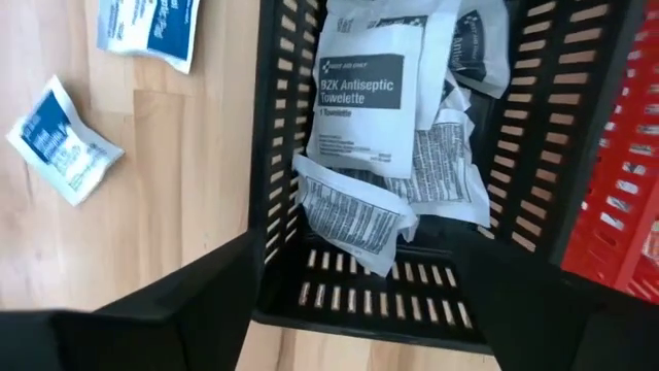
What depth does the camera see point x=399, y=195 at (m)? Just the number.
0.139
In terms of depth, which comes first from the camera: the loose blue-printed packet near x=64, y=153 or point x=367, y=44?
point x=367, y=44
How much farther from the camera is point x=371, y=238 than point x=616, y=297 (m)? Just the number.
0.083
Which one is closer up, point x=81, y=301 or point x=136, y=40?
point x=136, y=40
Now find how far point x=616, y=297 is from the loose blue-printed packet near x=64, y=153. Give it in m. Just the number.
0.224
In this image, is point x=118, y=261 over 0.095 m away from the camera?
yes
